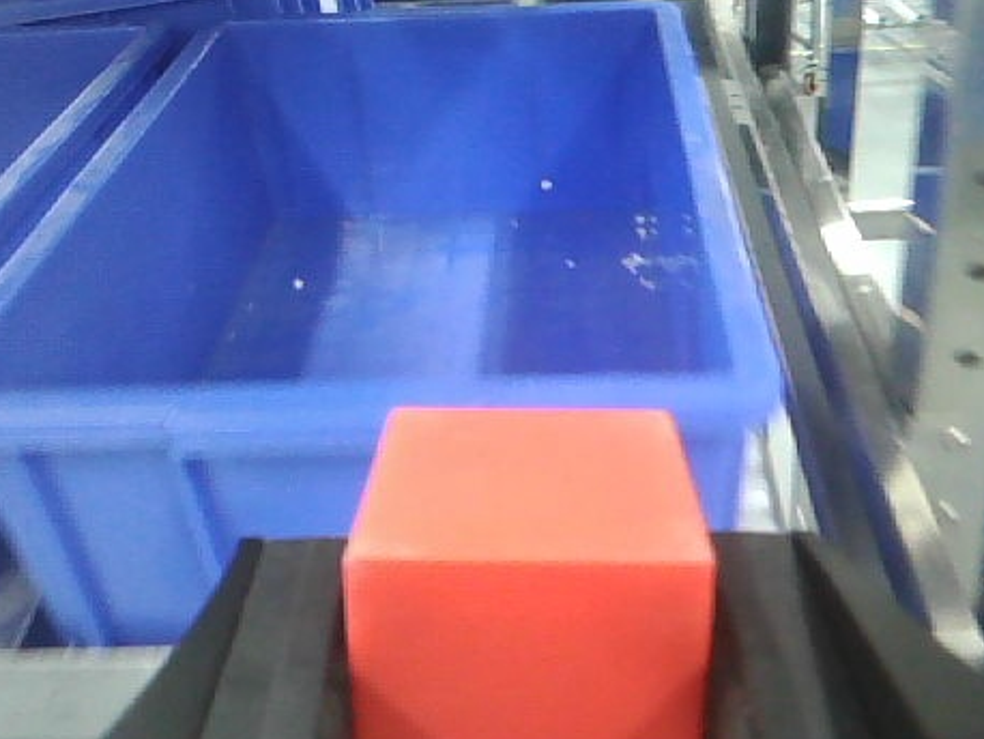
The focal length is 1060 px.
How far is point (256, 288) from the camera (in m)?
0.777
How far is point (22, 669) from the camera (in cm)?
46.2
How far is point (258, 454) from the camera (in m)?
0.423
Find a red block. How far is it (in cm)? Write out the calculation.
Location: (531, 563)
Opposite edges: (349, 629), (710, 629)
Span in pixels = 710 - 349 = 361 px
True span ≈ 3.3 cm
Distance from the camera = focal length × true span / span in pixels = 1060 × 3.3 / 361 = 9.7 cm
